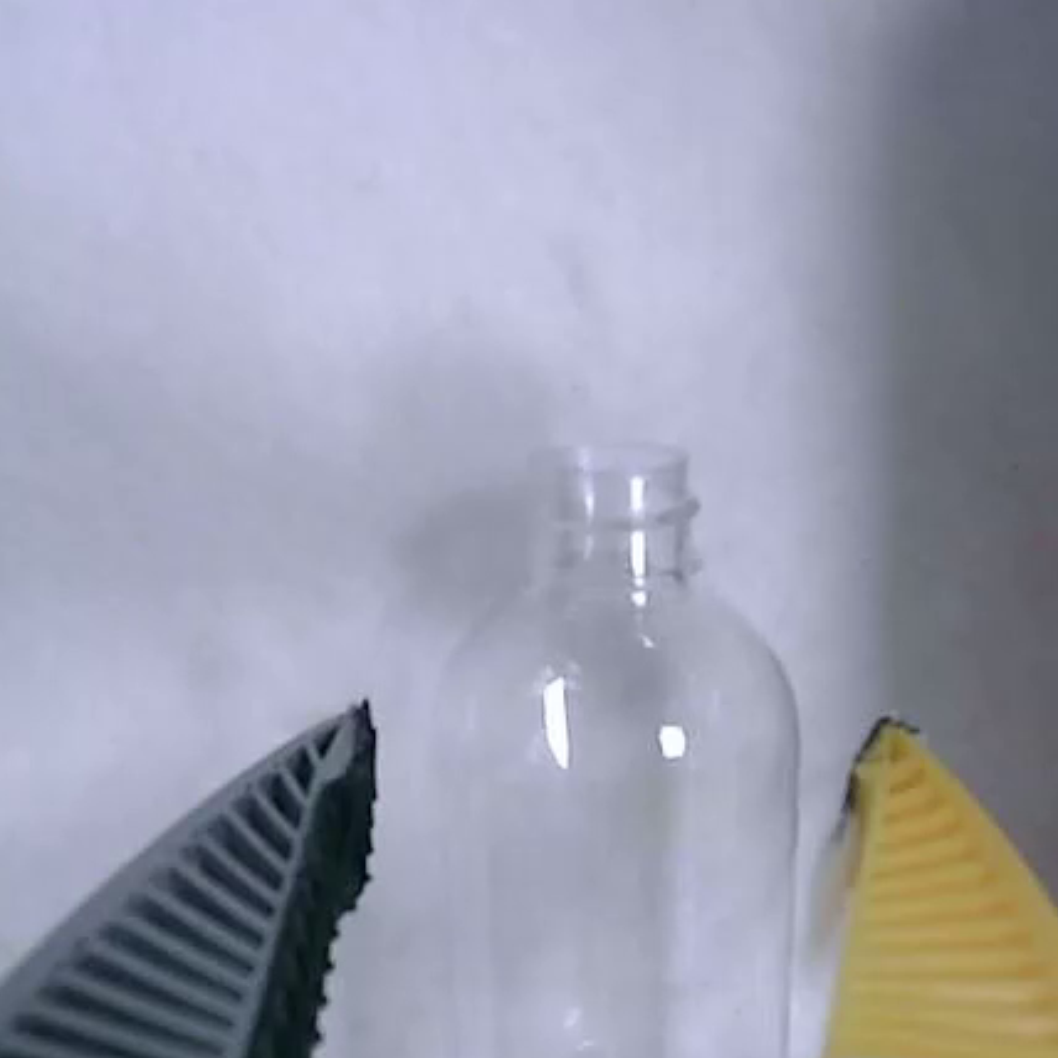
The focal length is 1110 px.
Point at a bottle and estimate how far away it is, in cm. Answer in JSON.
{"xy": [616, 718], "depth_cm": 15.3}
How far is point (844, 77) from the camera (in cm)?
13.3
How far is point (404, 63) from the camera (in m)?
0.133
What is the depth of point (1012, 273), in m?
0.135
